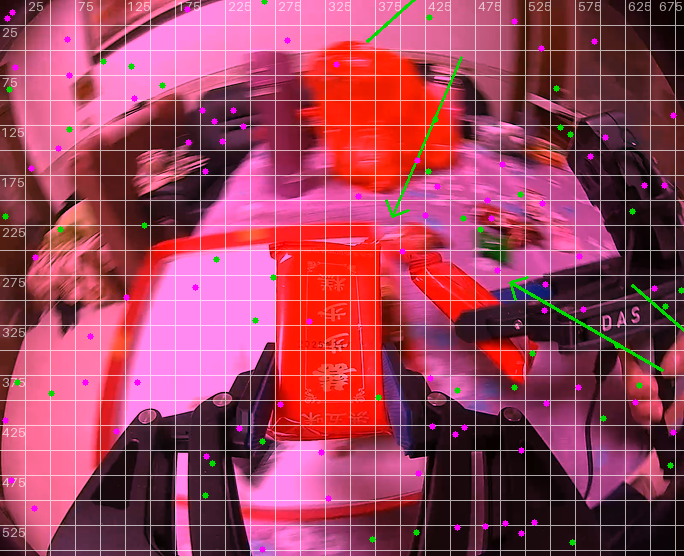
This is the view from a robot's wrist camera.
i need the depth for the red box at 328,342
That's 11.9 cm.
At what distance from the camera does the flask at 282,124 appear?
Roughly 29.9 cm.
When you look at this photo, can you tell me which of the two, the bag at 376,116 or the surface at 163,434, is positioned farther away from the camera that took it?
The more distant is the bag at 376,116.
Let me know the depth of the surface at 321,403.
Looks like 10.6 cm.
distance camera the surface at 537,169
Depth: 44.4 cm.
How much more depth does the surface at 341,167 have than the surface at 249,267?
10.3 cm.
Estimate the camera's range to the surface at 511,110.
That's 117.8 cm.
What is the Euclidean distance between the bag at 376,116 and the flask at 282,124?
That's roughly 13.9 cm.
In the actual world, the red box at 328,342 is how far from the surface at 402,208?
Approximately 27.3 cm.
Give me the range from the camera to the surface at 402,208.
The depth is 34.0 cm.
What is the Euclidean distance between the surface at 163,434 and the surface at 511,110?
approx 207.8 cm
